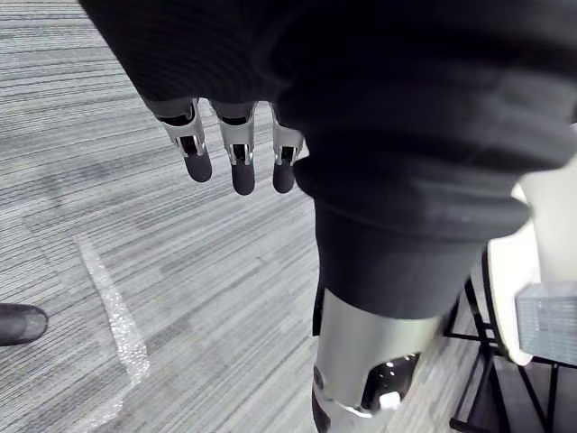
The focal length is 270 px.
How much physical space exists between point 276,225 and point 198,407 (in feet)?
1.49

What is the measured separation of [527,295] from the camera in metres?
1.05

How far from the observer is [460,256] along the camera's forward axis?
0.06m

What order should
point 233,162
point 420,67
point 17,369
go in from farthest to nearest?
point 17,369 > point 233,162 > point 420,67

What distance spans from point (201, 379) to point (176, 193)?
40.9cm

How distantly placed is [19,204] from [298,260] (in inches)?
23.74

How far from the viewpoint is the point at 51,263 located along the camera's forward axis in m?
0.47

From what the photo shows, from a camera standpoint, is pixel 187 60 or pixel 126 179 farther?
pixel 126 179

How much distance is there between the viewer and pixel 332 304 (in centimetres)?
8.0

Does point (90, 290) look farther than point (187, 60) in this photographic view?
Yes

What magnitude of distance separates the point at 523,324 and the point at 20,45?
5.368ft

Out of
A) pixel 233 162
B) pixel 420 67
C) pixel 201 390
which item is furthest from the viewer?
pixel 201 390

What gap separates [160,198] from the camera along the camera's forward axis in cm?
58.4

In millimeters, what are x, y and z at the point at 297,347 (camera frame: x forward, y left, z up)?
(770, -3, -343)

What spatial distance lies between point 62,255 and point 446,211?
61.2 cm

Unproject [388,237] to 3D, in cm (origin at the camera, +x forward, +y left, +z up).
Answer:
(6.3, -2.1, -0.3)

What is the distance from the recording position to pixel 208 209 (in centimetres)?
64.7

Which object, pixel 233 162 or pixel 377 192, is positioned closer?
pixel 377 192

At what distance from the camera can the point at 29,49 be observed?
0.48 meters

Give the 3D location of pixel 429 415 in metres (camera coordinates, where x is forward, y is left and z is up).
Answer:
(1.213, -0.592, -0.837)

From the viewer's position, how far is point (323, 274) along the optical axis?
3.35 inches

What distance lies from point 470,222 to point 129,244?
0.61m

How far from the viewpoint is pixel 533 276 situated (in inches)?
46.31
